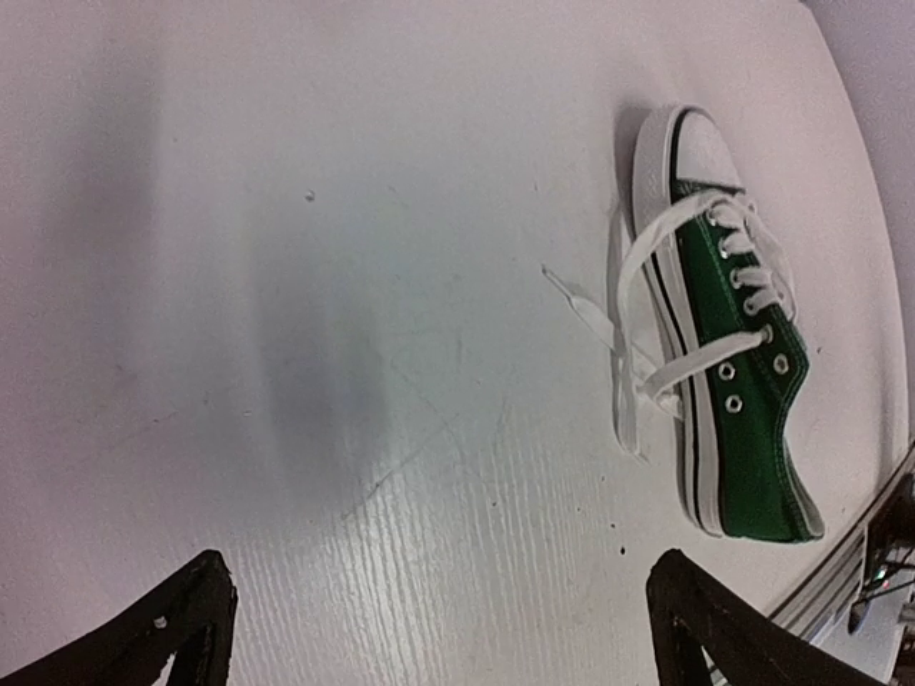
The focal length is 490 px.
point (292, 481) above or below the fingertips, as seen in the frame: Above.
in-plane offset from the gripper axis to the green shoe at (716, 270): Right: 13.8 cm / up: 2.1 cm.
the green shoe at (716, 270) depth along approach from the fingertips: 15.2 cm.
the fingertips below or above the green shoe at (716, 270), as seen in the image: Below.
